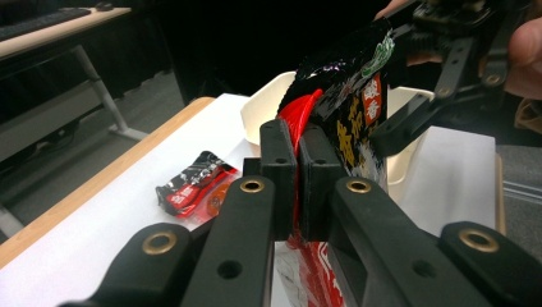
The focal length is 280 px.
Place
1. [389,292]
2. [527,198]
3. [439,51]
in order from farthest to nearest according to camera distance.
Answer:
[527,198], [439,51], [389,292]

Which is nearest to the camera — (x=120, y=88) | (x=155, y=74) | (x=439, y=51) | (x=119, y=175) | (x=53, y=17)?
(x=439, y=51)

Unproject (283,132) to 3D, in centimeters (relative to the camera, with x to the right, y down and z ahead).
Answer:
(0.4, -0.8, 10.2)

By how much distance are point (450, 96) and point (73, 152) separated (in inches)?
81.79

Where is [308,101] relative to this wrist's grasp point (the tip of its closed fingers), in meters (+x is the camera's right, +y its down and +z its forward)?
(0.010, -0.016, 0.002)

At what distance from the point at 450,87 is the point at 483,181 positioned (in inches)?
10.50

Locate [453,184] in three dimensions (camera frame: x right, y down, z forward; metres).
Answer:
(0.233, 0.039, 0.352)

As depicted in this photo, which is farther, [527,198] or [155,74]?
[155,74]

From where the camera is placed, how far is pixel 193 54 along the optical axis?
1.44 meters

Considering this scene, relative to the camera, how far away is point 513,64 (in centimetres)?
15.9

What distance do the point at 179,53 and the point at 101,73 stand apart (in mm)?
1031

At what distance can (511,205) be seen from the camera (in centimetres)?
109.5

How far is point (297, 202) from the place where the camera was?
90mm

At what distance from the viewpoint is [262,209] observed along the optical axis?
6.7 centimetres

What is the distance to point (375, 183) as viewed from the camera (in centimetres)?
7.5

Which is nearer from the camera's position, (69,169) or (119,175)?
(119,175)

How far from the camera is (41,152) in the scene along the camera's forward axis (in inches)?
70.04

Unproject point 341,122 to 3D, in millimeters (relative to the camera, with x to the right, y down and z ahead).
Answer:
(34, -15, 134)

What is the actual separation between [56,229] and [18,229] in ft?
4.07

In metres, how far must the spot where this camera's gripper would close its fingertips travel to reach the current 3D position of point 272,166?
0.03

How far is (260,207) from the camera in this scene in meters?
0.07

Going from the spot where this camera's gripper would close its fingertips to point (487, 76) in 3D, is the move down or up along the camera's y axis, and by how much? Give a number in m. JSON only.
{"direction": "up", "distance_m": 0.039}

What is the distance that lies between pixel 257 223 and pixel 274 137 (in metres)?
0.04

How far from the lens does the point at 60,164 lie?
1.66m

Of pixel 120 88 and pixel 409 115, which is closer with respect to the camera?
pixel 409 115

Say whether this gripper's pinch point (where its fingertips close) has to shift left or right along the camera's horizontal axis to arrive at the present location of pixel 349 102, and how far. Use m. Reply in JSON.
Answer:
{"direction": "right", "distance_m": 0.034}

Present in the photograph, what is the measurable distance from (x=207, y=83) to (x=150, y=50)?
117.9cm
